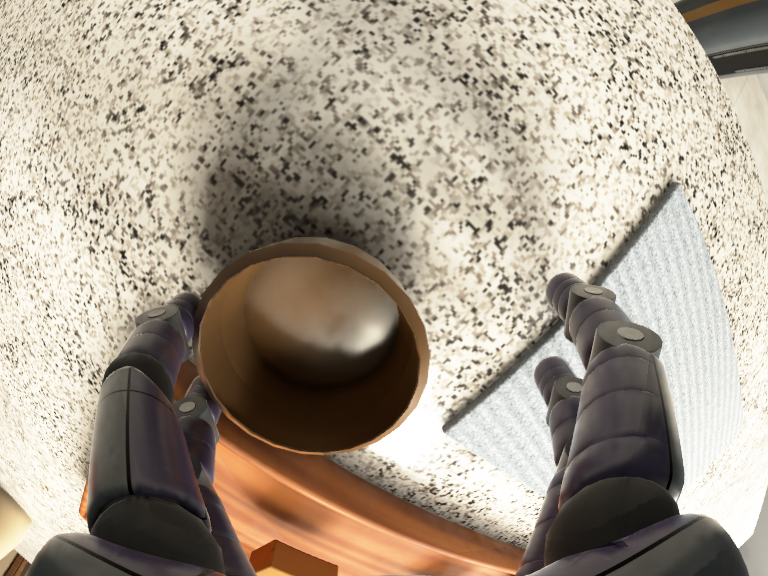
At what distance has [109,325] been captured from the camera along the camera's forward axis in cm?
18.2

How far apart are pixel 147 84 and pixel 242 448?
21.7 centimetres

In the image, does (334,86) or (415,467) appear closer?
(334,86)

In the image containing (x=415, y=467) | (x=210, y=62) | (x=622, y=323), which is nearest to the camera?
(x=622, y=323)

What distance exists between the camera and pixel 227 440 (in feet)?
0.539

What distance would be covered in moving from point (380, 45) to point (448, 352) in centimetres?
17.2

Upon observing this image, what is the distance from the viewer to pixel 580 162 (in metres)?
0.161

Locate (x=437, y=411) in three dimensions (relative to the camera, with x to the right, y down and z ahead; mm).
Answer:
(34, 79, 207)

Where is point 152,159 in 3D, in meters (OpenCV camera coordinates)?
(-0.131, -0.072, 0.153)

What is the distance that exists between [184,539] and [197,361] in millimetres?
114

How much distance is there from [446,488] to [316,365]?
14.8 centimetres

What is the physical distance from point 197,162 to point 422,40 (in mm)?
133

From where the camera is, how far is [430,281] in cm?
18.0

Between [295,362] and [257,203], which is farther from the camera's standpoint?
[295,362]

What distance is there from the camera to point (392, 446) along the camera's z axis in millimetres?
215

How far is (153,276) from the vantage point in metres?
0.173

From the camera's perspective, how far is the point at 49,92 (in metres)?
0.128

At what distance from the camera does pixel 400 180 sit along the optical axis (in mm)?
163

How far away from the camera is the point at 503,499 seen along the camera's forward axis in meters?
0.242

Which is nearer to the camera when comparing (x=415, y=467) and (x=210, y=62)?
(x=210, y=62)

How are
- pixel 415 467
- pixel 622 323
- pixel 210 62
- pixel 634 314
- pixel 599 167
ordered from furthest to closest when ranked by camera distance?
pixel 415 467 → pixel 634 314 → pixel 599 167 → pixel 210 62 → pixel 622 323

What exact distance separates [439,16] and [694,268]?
0.774ft

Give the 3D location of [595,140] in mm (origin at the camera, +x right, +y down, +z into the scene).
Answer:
(121, -84, 157)
